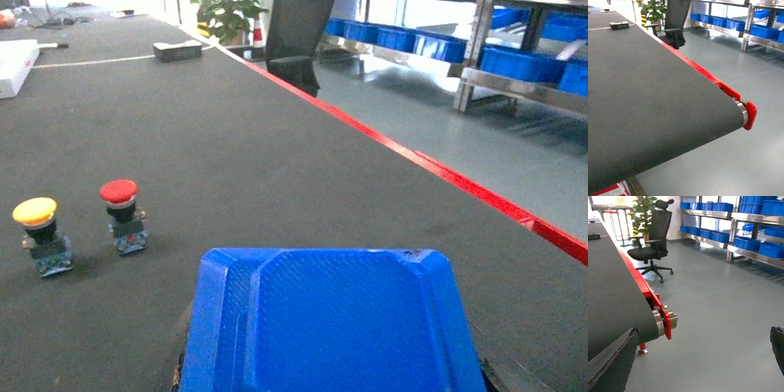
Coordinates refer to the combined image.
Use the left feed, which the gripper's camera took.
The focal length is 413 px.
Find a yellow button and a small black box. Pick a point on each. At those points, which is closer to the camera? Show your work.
Yellow button: at (39, 233), depth ≈ 41.0 cm
Small black box: at (177, 52), depth ≈ 127.8 cm
Depths: 41.0 < 127.8
Closer to the camera: yellow button
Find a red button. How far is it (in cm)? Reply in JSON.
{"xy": [123, 215], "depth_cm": 44.2}
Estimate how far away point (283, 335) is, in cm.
6.5
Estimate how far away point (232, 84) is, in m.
1.062
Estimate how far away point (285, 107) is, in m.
0.915
